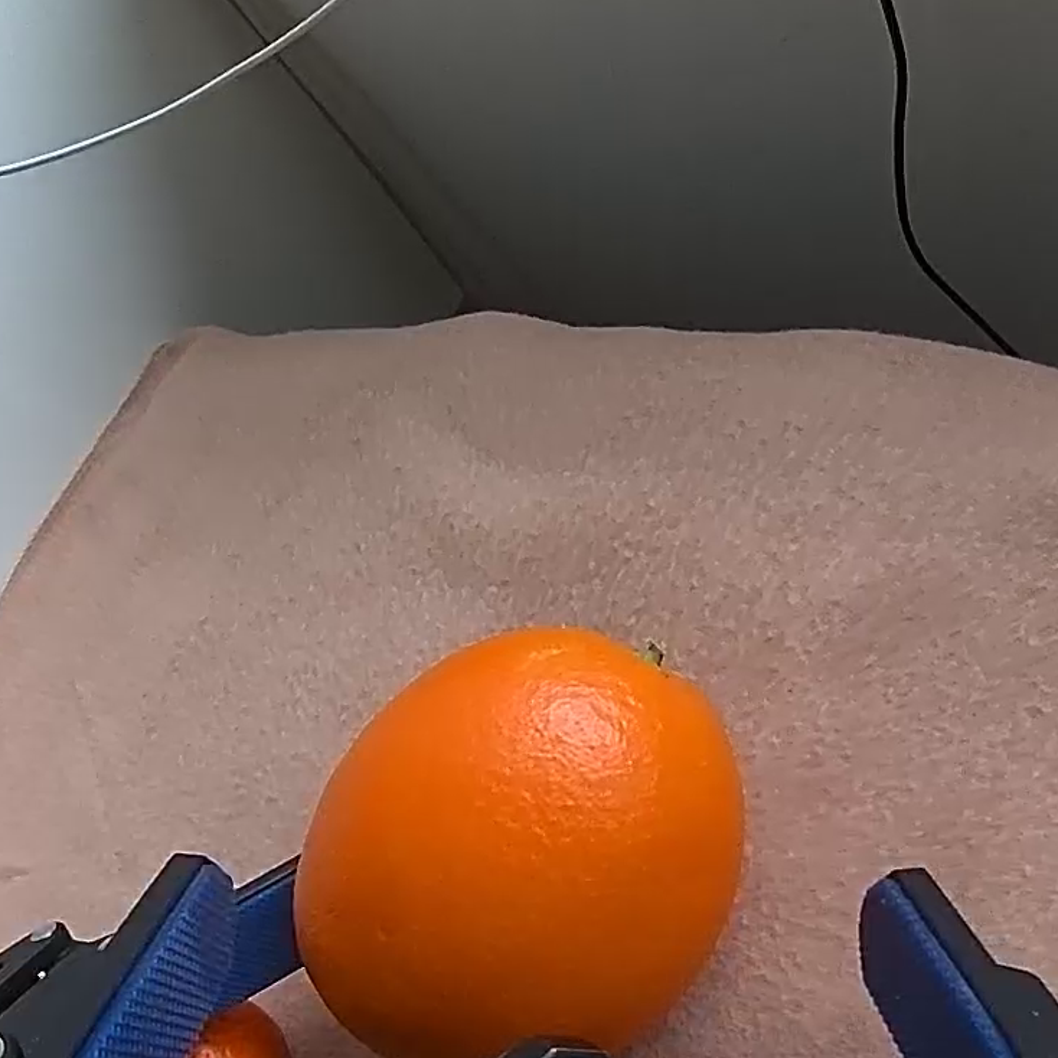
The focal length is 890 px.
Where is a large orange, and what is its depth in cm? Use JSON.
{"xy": [521, 858], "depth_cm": 11.0}
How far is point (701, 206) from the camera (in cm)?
32.5
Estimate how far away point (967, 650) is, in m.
0.142
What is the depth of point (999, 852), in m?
0.126
